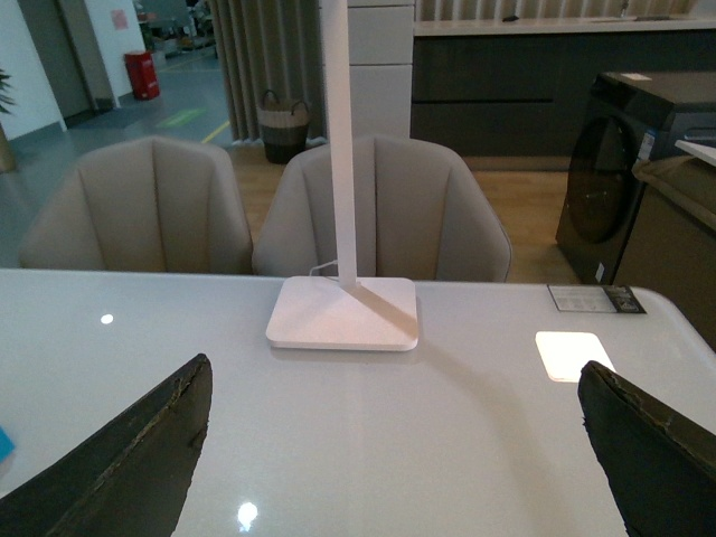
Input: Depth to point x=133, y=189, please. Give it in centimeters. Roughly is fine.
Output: 97
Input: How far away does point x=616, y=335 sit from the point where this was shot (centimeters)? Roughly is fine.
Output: 66
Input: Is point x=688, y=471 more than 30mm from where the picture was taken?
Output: Yes.
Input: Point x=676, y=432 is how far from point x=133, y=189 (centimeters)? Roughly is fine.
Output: 107
